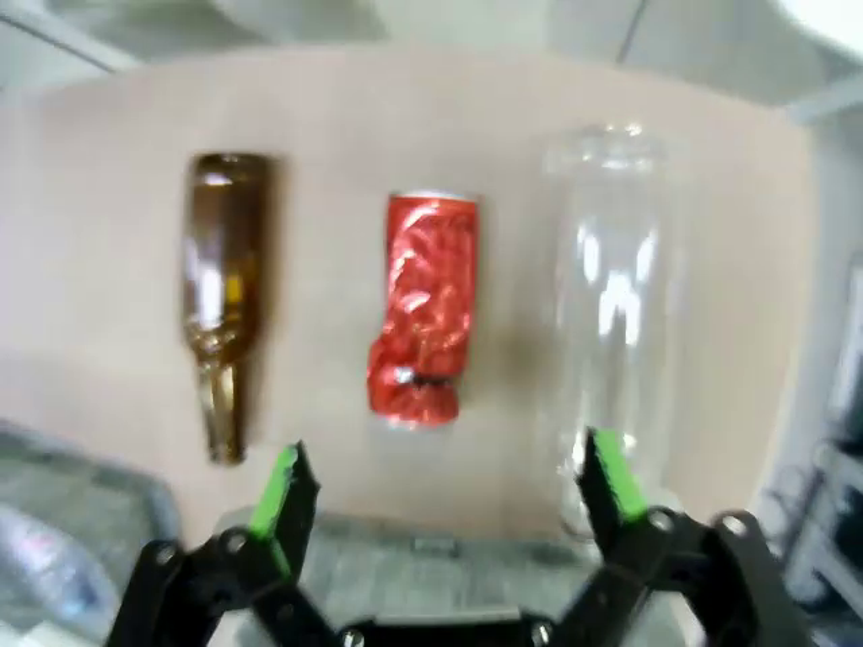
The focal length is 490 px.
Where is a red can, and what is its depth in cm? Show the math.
Pixel: (418, 356)
Endpoints: (409, 422), (439, 194)
Size in pixels = sqrt((439 - 409)^2 + (422 - 194)^2) = 230 px
Real size ≈ 11.9 cm
Distance = focal length * real size / size in pixels = 490 * 11.9 / 230 = 25.4 cm
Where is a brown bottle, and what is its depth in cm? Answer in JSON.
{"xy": [229, 182], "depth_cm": 25.0}
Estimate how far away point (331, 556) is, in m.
0.292
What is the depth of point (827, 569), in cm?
96.3
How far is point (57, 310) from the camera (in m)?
0.326
